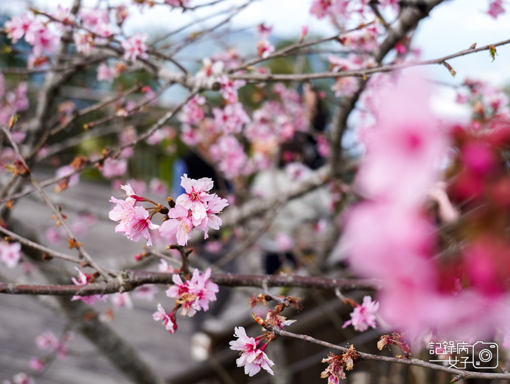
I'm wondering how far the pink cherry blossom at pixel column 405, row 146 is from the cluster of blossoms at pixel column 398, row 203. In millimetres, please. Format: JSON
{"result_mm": 18}
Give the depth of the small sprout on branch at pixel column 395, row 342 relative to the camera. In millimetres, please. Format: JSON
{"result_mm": 278}
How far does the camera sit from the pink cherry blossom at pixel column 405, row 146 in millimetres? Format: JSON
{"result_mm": 167}
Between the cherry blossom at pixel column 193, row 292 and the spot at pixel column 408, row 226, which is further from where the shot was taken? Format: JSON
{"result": "cherry blossom at pixel column 193, row 292"}
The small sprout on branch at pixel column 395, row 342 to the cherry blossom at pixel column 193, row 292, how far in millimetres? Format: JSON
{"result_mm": 116}
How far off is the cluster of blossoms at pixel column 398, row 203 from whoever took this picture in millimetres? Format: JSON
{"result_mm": 164}
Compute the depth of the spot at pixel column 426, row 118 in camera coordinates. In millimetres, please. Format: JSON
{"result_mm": 167}
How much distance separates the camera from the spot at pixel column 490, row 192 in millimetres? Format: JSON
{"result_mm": 176}
